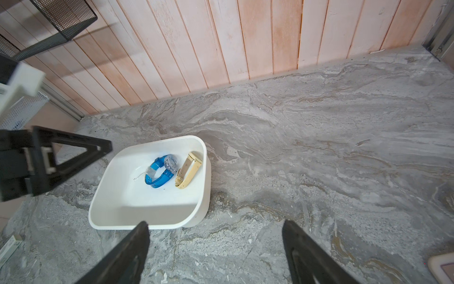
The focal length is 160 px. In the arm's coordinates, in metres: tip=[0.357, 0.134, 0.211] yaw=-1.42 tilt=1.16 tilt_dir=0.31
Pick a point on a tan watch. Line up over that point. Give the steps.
Tan watch: pixel (182, 181)
Spot straight below the gripper: (261, 258)
Error right in the image: about -0.144 m
Error up in the image: about 0.126 m
Image right, in the arm's axes = (cos(yaw), sin(yaw)) = (cos(-1.42), sin(-1.42)) = (0.150, -0.989)
Image up, in the arm's axes = (-sin(yaw), cos(yaw)) = (0.989, 0.150)
Move = error right * image right + error up * image up = -0.144 * (0.150, -0.989) + 0.126 * (0.989, 0.150) = (0.103, 0.161) m
Target = tip + move = (0.357, 0.134) + (0.103, 0.161) = (0.460, 0.295) m
Length of the move = sqrt(0.103^2 + 0.161^2) = 0.191 m
Lined up already (within 0.02 m)? 0.191 >= 0.02, so no
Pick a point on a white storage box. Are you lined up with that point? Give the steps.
White storage box: pixel (126, 202)
Spot straight below the gripper: (261, 258)
Error right in the image: about -0.291 m
Error up in the image: about 0.102 m
Image right, in the arm's axes = (cos(yaw), sin(yaw)) = (cos(-1.42), sin(-1.42)) = (0.150, -0.989)
Image up, in the arm's axes = (-sin(yaw), cos(yaw)) = (0.989, 0.150)
Move = error right * image right + error up * image up = -0.291 * (0.150, -0.989) + 0.102 * (0.989, 0.150) = (0.057, 0.303) m
Target = tip + move = (0.357, 0.134) + (0.057, 0.303) = (0.414, 0.437) m
Length of the move = sqrt(0.057^2 + 0.303^2) = 0.308 m
Lined up (within 0.02 m)? 0.308 >= 0.02, so no
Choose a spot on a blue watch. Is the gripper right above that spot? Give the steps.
Blue watch: pixel (168, 161)
Spot straight below the gripper: (261, 258)
Error right in the image: about -0.173 m
Error up in the image: about 0.165 m
Image right, in the arm's axes = (cos(yaw), sin(yaw)) = (cos(-1.42), sin(-1.42)) = (0.150, -0.989)
Image up, in the arm's axes = (-sin(yaw), cos(yaw)) = (0.989, 0.150)
Move = error right * image right + error up * image up = -0.173 * (0.150, -0.989) + 0.165 * (0.989, 0.150) = (0.137, 0.196) m
Target = tip + move = (0.357, 0.134) + (0.137, 0.196) = (0.494, 0.330) m
Length of the move = sqrt(0.137^2 + 0.196^2) = 0.239 m
Lined up (within 0.02 m)? 0.239 >= 0.02, so no
